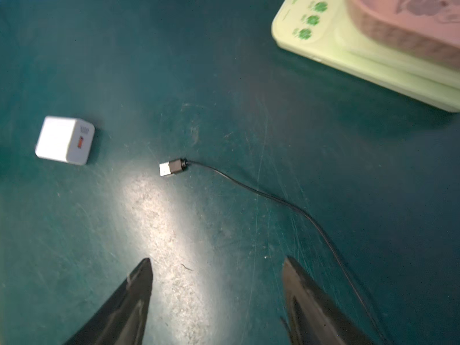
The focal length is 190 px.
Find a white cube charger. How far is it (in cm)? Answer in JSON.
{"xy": [64, 140], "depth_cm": 22.6}
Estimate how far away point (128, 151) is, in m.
0.236
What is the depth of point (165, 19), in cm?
26.0
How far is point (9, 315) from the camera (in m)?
0.238
